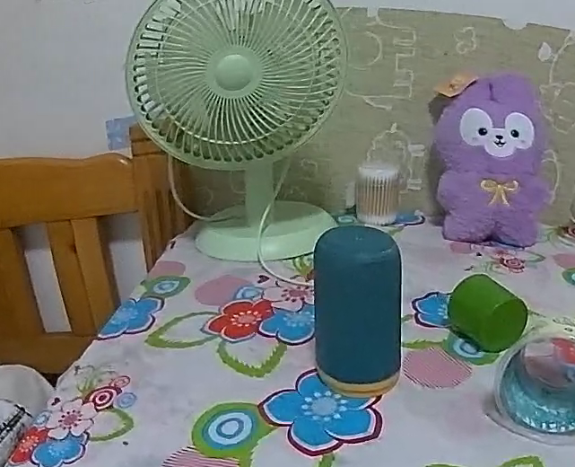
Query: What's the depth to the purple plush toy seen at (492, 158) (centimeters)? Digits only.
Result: 61.1
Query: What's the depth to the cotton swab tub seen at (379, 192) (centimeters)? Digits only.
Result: 69.6
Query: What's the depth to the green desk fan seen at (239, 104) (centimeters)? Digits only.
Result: 52.1
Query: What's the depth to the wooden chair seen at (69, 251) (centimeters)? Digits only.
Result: 80.2
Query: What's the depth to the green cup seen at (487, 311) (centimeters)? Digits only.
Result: 39.7
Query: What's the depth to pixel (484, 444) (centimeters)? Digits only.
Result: 30.8
